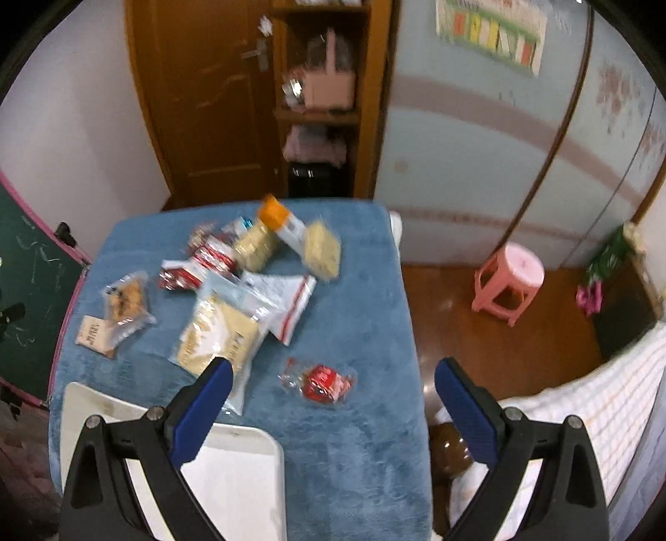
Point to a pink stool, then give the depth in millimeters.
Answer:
[510, 279], 915 millimeters

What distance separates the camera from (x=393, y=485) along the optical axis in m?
0.23

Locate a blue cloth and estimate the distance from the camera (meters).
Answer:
[366,299], 0.370 meters

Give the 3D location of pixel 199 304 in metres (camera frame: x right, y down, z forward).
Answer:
(-0.173, 0.022, 0.297)

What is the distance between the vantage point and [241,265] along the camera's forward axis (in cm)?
36.0

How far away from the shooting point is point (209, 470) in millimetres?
224

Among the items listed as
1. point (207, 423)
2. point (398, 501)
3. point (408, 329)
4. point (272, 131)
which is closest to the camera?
point (207, 423)

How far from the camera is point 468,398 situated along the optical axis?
79 mm

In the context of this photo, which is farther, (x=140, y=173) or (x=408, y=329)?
(x=140, y=173)

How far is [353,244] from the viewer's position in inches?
16.83

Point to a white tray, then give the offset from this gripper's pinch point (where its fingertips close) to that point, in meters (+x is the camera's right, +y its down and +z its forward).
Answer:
(232, 479), offset (-0.121, 0.193, 0.092)

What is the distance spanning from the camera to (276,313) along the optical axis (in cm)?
30.3

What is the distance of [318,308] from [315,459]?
0.669 ft

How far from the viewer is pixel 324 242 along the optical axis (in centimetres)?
36.4

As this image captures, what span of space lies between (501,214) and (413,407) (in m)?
1.07

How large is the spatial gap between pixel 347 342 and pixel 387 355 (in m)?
0.06

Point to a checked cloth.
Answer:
[591,425]

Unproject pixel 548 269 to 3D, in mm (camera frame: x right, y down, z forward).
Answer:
(1502, -123, 1307)

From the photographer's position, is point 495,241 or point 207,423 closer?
point 207,423

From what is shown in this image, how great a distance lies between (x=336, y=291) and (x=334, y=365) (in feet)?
0.37

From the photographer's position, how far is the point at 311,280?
1.121 ft

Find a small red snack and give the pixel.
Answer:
(321,380)
